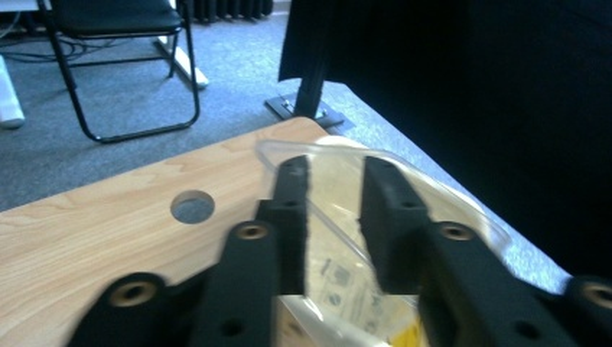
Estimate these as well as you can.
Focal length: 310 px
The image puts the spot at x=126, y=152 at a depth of 1.19 m.
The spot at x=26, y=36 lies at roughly 1.52 m from the camera.
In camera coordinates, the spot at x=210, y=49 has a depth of 1.85 m.
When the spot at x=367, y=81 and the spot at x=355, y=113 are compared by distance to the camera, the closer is the spot at x=367, y=81.
